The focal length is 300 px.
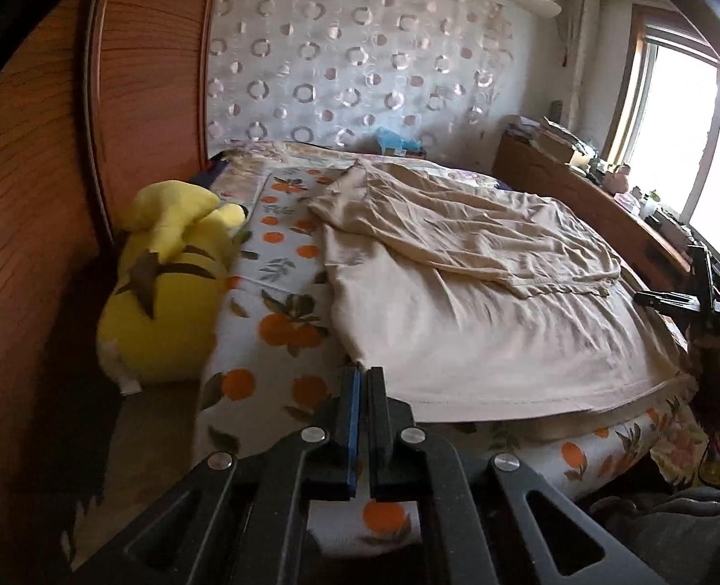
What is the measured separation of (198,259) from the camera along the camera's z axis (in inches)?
15.23

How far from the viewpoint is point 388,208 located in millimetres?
319

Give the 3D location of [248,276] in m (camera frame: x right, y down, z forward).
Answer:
(-0.089, -0.013, 0.229)

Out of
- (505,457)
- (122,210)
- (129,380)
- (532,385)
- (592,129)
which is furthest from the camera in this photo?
(592,129)

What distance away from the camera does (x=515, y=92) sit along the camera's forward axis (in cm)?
176.3

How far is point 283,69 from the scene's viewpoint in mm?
1542

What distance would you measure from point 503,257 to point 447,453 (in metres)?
0.298

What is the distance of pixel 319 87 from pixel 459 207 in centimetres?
184.9

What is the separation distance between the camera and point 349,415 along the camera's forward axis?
0.286 feet

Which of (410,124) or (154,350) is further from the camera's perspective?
(410,124)

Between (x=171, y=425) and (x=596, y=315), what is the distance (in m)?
0.532

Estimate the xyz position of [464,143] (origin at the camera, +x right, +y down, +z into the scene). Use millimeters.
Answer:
(803, -1168, 2042)

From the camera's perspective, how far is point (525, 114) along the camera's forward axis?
1896 mm

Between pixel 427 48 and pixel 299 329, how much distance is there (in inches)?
87.60

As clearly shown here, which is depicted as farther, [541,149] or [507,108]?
[507,108]

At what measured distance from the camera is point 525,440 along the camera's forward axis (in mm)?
155

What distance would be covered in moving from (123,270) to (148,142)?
0.478 metres

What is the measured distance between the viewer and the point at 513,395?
166mm

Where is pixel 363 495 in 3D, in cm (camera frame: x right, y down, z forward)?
(0.2, 9.8, 12.3)

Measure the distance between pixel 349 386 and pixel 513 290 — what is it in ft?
0.749

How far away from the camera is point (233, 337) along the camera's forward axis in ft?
0.603

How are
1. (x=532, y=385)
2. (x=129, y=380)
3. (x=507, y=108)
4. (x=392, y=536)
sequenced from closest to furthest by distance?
(x=392, y=536), (x=532, y=385), (x=129, y=380), (x=507, y=108)

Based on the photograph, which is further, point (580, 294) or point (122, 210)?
point (122, 210)
